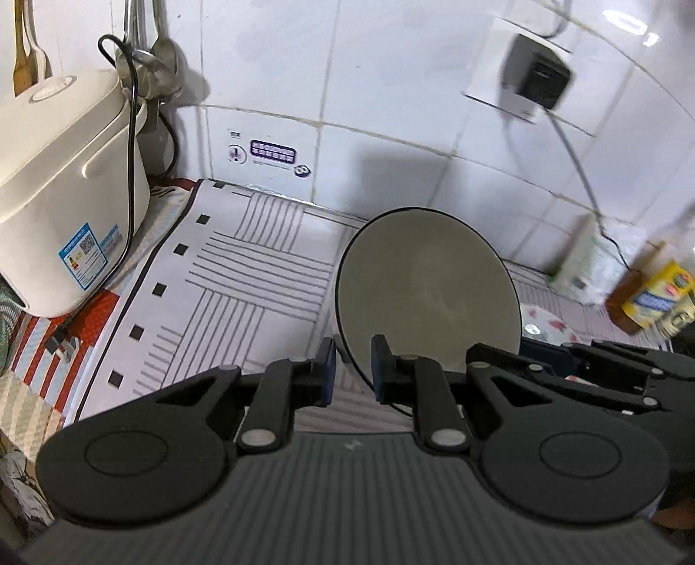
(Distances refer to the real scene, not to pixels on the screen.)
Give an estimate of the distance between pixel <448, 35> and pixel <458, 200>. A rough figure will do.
20 centimetres

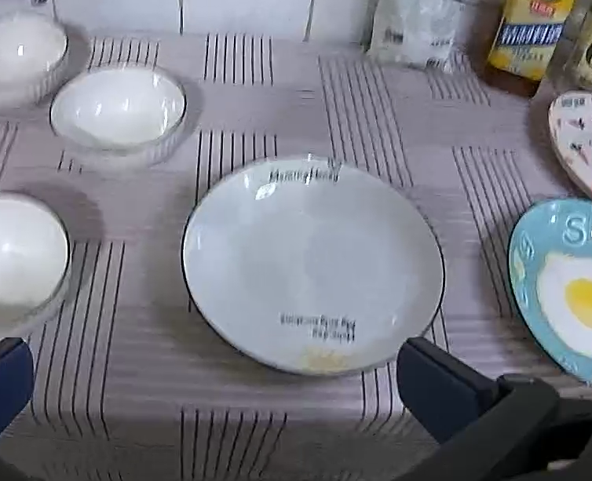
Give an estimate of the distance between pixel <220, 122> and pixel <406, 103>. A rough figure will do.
21 centimetres

